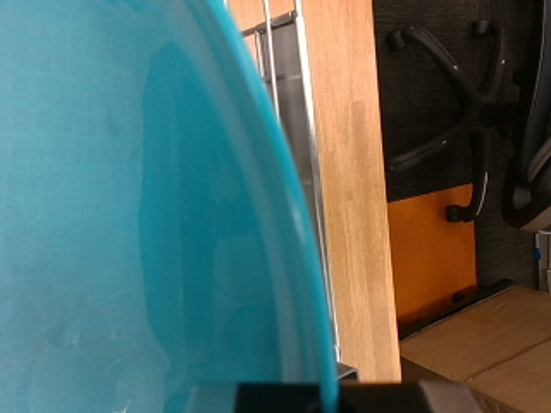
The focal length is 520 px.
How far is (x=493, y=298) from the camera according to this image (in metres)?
1.634

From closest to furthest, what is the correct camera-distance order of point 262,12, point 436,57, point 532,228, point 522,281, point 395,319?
point 262,12 < point 395,319 < point 532,228 < point 436,57 < point 522,281

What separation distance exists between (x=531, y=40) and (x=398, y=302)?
2.640 ft

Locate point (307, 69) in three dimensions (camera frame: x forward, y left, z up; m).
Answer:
(0.358, -0.016, 0.092)

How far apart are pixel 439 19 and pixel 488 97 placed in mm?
273

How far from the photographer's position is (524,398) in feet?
3.834

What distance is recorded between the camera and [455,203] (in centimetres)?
168.1

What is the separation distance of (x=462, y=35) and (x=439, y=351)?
0.936 meters

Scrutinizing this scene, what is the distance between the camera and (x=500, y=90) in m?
1.651

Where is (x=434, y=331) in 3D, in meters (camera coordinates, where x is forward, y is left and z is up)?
(1.521, -0.432, -0.362)

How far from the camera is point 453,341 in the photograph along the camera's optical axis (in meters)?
1.449

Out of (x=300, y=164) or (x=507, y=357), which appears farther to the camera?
(x=507, y=357)

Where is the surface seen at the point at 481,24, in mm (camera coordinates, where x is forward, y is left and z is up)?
(1596, -592, 544)

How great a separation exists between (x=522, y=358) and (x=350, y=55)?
1.080 m

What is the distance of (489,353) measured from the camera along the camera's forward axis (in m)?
1.360

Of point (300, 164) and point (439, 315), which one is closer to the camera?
point (300, 164)

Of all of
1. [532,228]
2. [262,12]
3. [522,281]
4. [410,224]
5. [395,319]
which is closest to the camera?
[262,12]

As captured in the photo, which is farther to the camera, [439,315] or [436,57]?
[439,315]

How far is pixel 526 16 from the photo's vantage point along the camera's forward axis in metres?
1.755

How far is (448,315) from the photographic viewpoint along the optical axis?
5.194 ft

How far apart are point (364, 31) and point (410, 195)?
3.589 ft

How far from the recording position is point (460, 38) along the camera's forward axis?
1604mm

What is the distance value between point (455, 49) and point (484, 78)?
0.469ft
